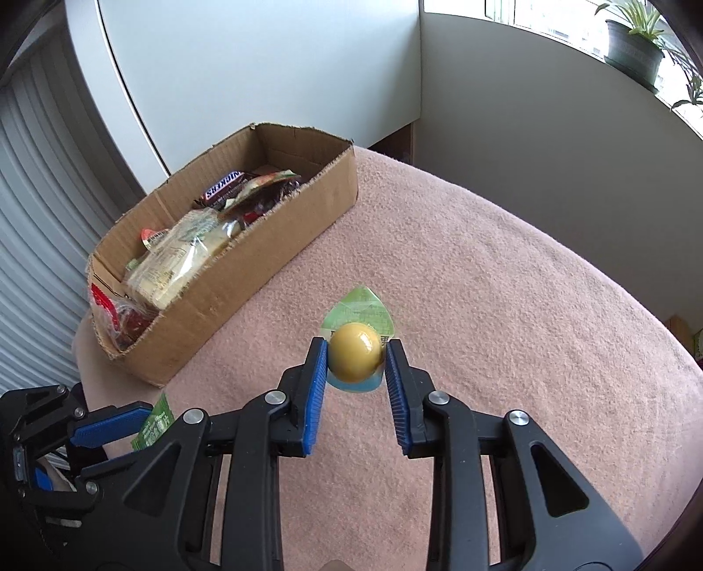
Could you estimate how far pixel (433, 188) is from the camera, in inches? about 10.0 in
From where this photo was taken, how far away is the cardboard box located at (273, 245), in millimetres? about 189 mm
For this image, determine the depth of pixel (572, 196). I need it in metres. about 0.460 m
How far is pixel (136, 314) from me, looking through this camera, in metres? about 0.149 m
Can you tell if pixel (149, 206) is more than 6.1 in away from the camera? yes
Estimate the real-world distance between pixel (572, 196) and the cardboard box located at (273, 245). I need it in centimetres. about 65.8 cm
